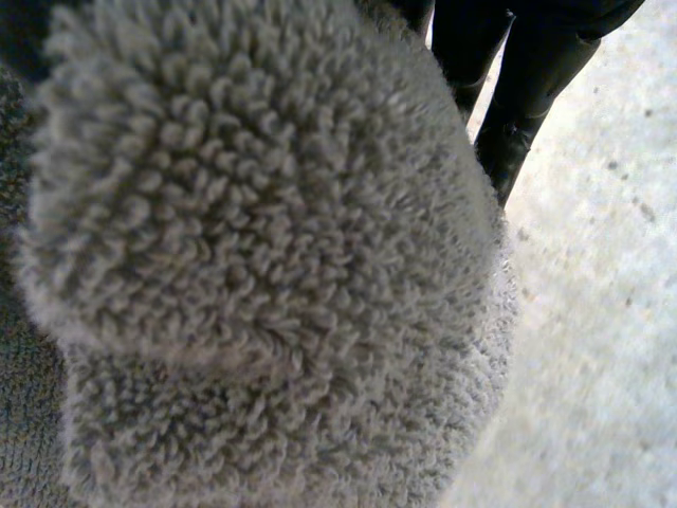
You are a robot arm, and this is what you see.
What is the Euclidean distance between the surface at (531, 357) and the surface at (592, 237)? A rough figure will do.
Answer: 0.19 metres
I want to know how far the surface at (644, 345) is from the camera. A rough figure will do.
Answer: 0.47 metres
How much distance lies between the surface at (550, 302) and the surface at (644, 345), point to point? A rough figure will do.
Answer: 0.11 metres
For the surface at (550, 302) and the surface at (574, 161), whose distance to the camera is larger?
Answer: The surface at (574, 161)
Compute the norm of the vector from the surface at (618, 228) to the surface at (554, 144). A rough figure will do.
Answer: 0.15 metres
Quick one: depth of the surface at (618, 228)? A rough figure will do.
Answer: 0.54 metres
